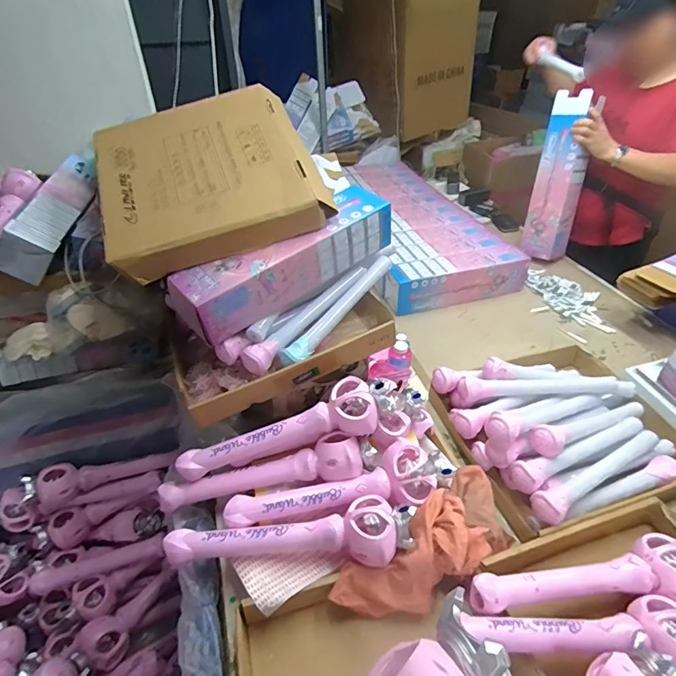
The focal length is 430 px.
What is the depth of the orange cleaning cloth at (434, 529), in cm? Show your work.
Endpoints: (330, 601), (485, 473)
Actual span ≈ 30.0 cm
Apparent span = √((485 − 330)² + (601 − 473)²) = 201 px
Depth = focal length × actual span ÷ apparent span = 430 × 30.0 ÷ 201 = 64.2 cm
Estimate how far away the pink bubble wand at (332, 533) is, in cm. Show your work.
Endpoints: (162, 539), (413, 541)
Actual span ≈ 37.9 cm
Apparent span = √((413 − 162)² + (541 − 539)²) = 251 px
Depth = focal length × actual span ÷ apparent span = 430 × 37.9 ÷ 251 = 64.9 cm
